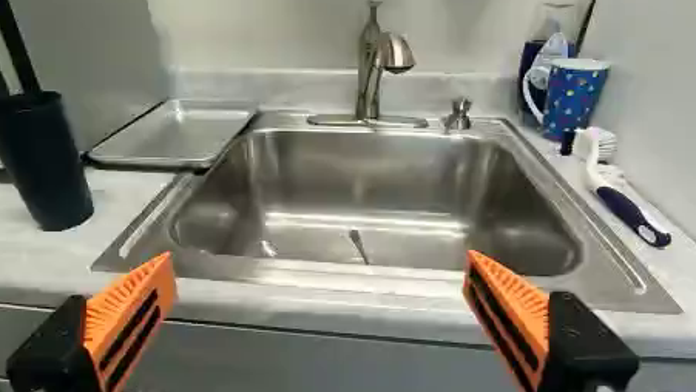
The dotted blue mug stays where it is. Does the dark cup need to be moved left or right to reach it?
right

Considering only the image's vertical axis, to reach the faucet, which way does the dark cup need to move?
up

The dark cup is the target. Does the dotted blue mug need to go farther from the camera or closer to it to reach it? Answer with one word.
closer

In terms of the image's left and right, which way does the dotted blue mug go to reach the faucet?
left

